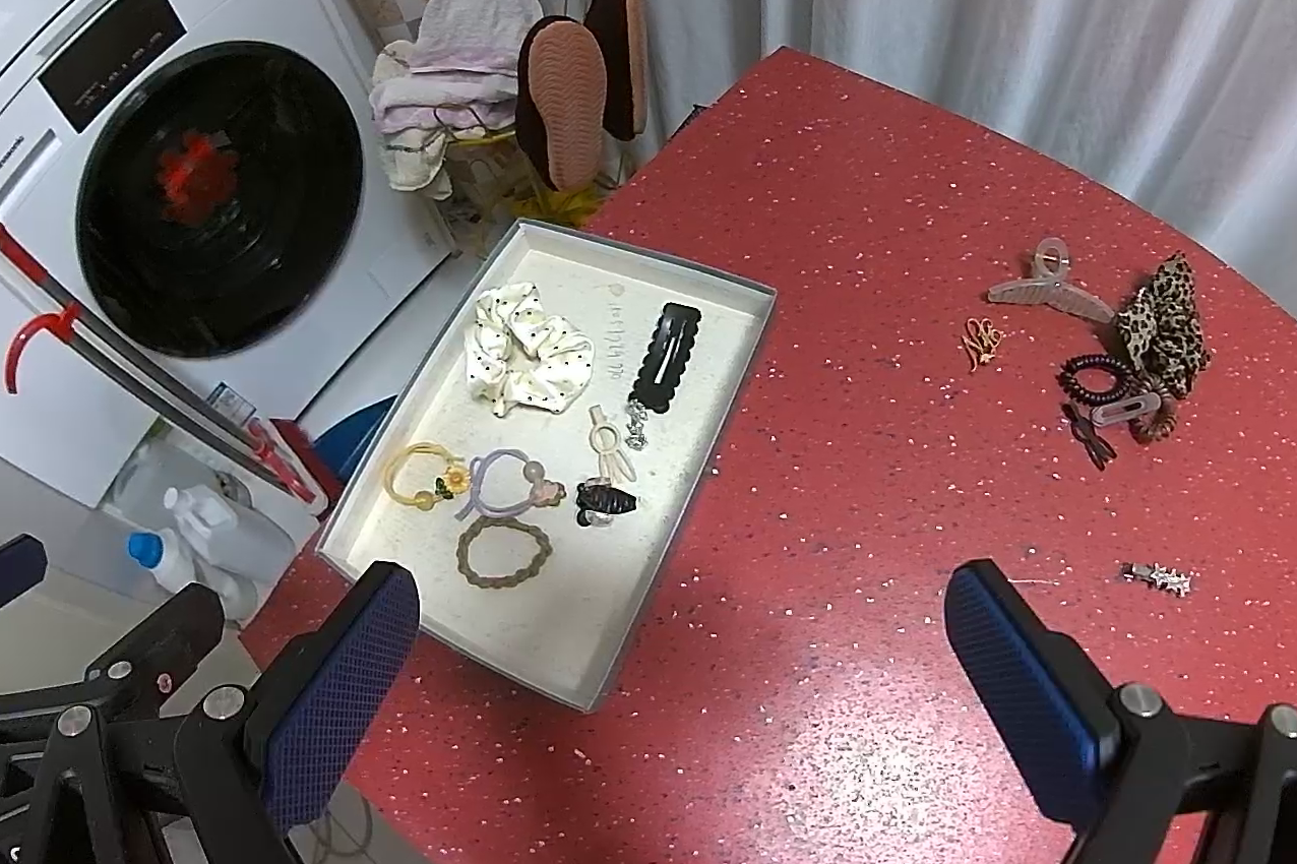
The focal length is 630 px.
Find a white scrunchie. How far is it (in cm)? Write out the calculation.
Pixel: (512, 322)
Edges: (525, 283), (532, 406)
Size in pixels = √((532 - 525)² + (406 - 283)²) = 123 px
True size ≈ 8.5 cm
Depth = focal length · true size / size in pixels = 630 · 8.5 / 123 = 43.5 cm
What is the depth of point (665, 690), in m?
0.34
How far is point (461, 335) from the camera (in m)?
0.45
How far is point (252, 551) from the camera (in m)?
0.87
